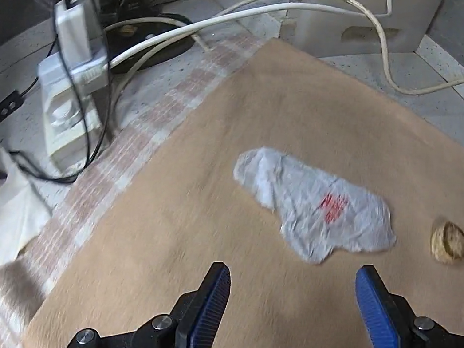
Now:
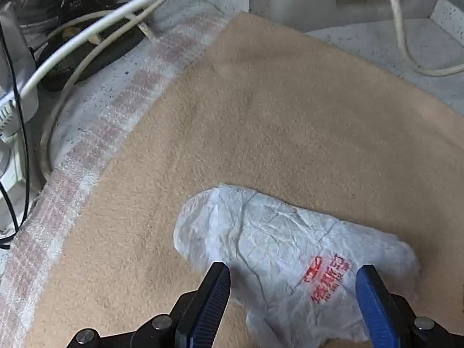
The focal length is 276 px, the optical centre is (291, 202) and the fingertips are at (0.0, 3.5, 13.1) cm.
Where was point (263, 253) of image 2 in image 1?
[297, 185]
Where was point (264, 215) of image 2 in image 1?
[295, 165]
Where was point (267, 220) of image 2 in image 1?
[297, 168]
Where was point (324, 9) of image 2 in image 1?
[332, 42]
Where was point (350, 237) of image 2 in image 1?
[348, 186]
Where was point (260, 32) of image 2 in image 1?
[287, 54]
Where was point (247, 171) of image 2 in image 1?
[281, 141]
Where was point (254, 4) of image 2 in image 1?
[283, 32]
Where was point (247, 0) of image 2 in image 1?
[278, 29]
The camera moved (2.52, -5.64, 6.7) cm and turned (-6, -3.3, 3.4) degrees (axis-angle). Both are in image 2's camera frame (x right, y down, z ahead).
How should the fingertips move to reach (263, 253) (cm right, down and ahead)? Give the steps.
In image 1: (297, 185)
Lens distortion: small
Without the rotation = (297, 185) rotated by (6, 3.3, -3.4) degrees = (311, 155)
Parallax in y = 155 - 253 = -98 px
Pixels from centre = 155 - 202 = -47 px
Depth = (focal length * move down - pixels from centre * move ahead) / parallax = (276 * (-5.64) - (-47) * 6.7) / (-98) = (-1556.64 - (-314.9)) / (-98) = -1241.74 / (-98) = 12.7 cm
Right of the camera = (x - centre x) * depth / focal length = (263 - 291) * 12.7 / 276 = -1.3 cm
Down from the camera = (y - centre y) * depth / focal length = (253 - 202) * 12.7 / 276 = 2.3 cm
Offset = (right, down, depth) - fingertips = (-1.3, 2.3, 12.7) - (0.0, 3.5, 13.1) = (-1.3, -1.2, -0.4) cm
If I closed now, would that point be between the fingertips? maybe
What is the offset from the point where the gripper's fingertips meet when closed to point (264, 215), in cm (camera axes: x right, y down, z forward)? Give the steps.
In image 1: (295, 165)
Lens distortion: small
Without the rotation = (295, 165) rotated by (6, 3.3, -3.4) degrees = (308, 134)
Parallax in y = 134 - 215 = -81 px
Pixels from centre = 134 - 202 = -68 px
Depth = (focal length * move down - pixels from centre * move ahead) / parallax = (276 * (-5.64) - (-68) * 6.7) / (-81) = (-1556.64 - (-455.6)) / (-81) = -1101.04 / (-81) = 13.6 cm
Right of the camera = (x - centre x) * depth / focal length = (264 - 291) * 13.6 / 276 = -1.3 cm
Down from the camera = (y - centre y) * depth / focal length = (215 - 202) * 13.6 / 276 = 0.6 cm
Offset = (right, down, depth) - fingertips = (-1.3, 0.6, 13.6) - (0.0, 3.5, 13.1) = (-1.3, -2.9, 0.5) cm
If I closed now, would that point be between the fingertips? no
